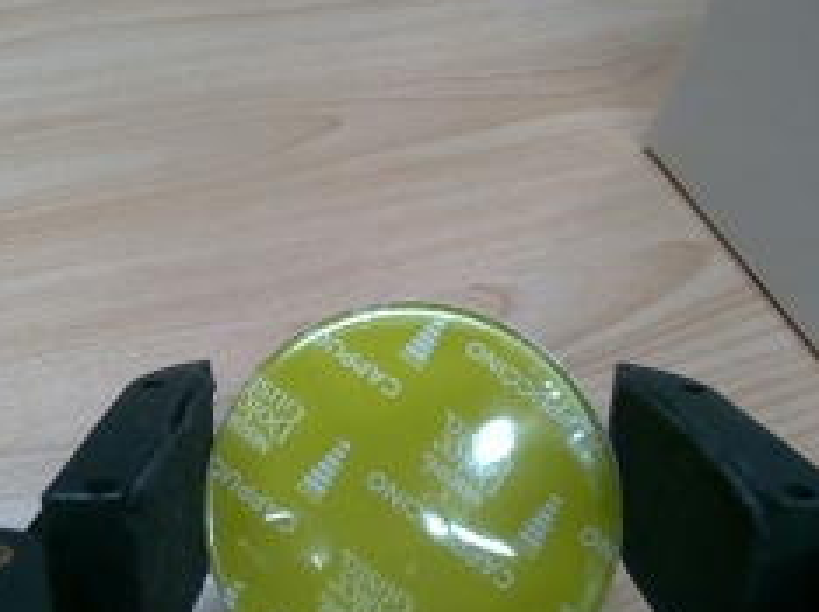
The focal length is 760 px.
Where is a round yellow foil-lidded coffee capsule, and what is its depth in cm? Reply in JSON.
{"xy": [414, 480], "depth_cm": 8.4}
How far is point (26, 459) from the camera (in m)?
0.134
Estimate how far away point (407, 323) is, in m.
0.089
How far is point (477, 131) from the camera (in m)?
0.190
